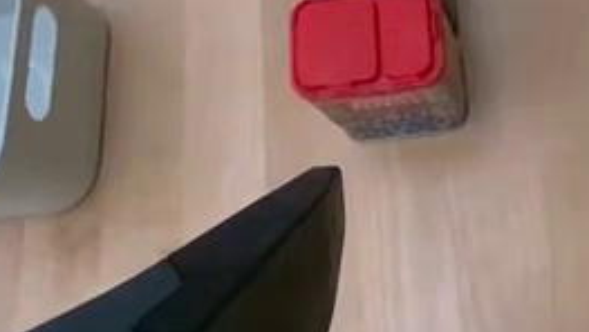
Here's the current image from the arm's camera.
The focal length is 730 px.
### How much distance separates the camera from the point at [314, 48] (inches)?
I'd estimate 12 in.

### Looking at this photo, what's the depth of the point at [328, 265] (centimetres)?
Its depth is about 10 cm.

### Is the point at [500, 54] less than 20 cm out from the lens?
No

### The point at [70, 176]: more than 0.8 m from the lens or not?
No

